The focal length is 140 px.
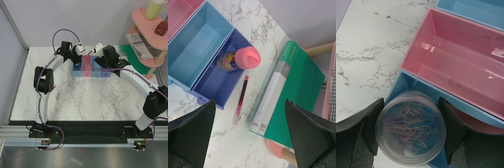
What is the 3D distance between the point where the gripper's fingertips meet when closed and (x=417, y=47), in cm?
6.4

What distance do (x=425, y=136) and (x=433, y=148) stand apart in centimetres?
1.1

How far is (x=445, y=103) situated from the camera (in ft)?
0.417

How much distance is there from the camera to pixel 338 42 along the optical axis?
0.830 ft

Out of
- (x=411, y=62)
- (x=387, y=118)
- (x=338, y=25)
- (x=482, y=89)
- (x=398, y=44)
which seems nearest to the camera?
(x=387, y=118)

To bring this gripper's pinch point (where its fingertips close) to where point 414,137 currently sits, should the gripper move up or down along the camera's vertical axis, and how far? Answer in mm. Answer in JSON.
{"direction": "down", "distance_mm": 25}

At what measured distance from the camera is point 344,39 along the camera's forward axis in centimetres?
25.1

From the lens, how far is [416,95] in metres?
0.124

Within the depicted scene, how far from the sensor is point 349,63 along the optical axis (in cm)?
24.5

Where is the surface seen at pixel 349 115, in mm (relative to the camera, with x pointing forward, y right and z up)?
(236, -125, -56)

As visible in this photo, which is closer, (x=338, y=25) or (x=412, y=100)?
(x=412, y=100)

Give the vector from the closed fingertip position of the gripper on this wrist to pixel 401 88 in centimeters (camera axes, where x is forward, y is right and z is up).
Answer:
(1.1, -1.3, 1.4)

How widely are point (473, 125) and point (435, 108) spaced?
0.132 feet

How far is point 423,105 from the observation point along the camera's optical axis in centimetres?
11.6

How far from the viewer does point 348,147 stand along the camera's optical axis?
65mm

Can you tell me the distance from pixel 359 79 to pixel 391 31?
10.0cm

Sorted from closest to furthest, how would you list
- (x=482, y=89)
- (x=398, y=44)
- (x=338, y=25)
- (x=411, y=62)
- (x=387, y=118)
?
(x=387, y=118) → (x=411, y=62) → (x=482, y=89) → (x=398, y=44) → (x=338, y=25)

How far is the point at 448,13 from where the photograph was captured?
0.142 m

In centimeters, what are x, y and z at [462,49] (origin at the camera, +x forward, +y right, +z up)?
(20.4, 6.3, 5.1)

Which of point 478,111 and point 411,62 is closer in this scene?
point 478,111

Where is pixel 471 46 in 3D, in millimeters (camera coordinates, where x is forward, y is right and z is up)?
(190, 70, 51)

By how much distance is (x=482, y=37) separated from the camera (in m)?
0.153

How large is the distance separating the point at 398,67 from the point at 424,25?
0.304 ft

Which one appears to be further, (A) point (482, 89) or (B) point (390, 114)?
(A) point (482, 89)

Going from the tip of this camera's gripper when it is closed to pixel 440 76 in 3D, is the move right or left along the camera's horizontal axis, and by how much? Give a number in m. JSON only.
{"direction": "right", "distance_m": 0.039}

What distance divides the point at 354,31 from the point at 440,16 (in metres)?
0.176

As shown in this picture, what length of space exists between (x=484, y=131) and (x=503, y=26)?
18.9 centimetres
